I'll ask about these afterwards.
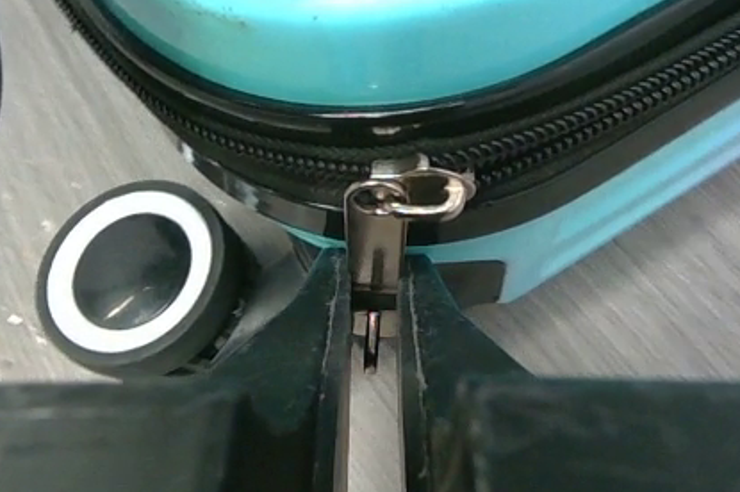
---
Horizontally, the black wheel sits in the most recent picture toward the left.
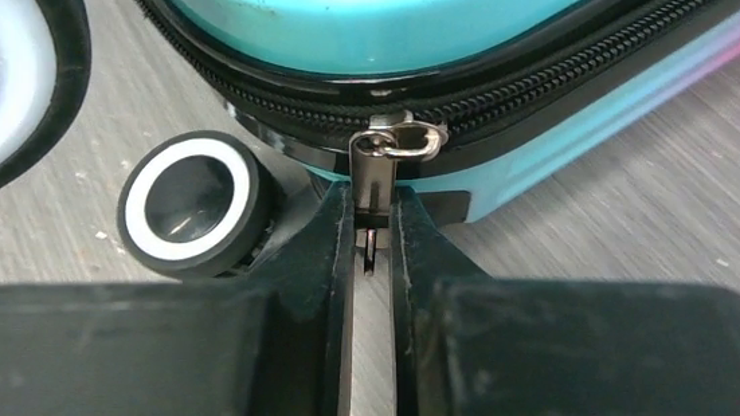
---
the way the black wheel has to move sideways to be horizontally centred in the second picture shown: right.
